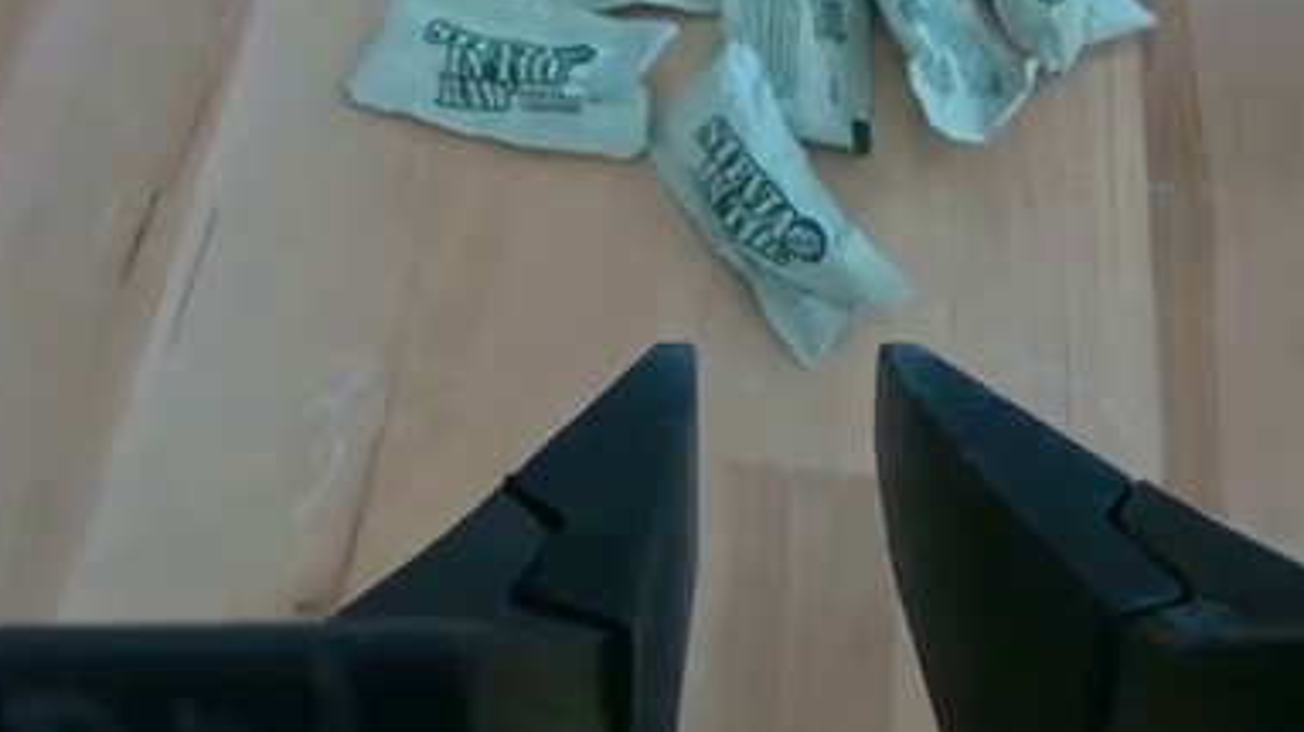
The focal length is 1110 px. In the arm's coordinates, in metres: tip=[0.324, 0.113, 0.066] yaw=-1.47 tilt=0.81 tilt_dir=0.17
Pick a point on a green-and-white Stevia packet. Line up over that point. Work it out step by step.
Green-and-white Stevia packet: at (1063, 1)
Going straight down, the gripper lands at: (806, 542)
Error right in the image ≈ 0.052 m
Error up in the image ≈ 0.097 m
Image right, in the arm's axes = (cos(yaw), sin(yaw)) = (cos(-1.47), sin(-1.47)) = (0.101, -0.995)
Image up, in the arm's axes = (-sin(yaw), cos(yaw)) = (0.995, 0.101)
Move = error right · image right + error up · image up = 0.052 · (0.101, -0.995) + 0.097 · (0.995, 0.101) = (0.102, -0.042) m
Goal = tip + move = (0.324, 0.113) + (0.102, -0.042) = (0.426, 0.071) m
Distance to move = √(0.102² + (-0.042)²) = 0.110 m
Lined up before the move (within 0.02 m)? 0.110 ≥ 0.02, so no
